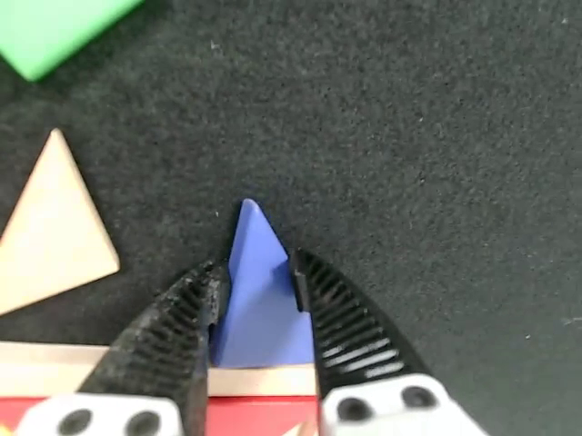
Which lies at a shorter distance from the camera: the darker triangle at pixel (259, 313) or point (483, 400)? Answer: darker triangle at pixel (259, 313)
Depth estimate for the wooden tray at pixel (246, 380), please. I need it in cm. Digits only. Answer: 13.6
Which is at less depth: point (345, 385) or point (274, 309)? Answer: point (345, 385)
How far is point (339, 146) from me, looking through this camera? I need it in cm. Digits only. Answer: 13.0
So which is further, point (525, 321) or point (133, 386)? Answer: point (525, 321)
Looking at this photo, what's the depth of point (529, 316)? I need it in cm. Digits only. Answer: 19.1
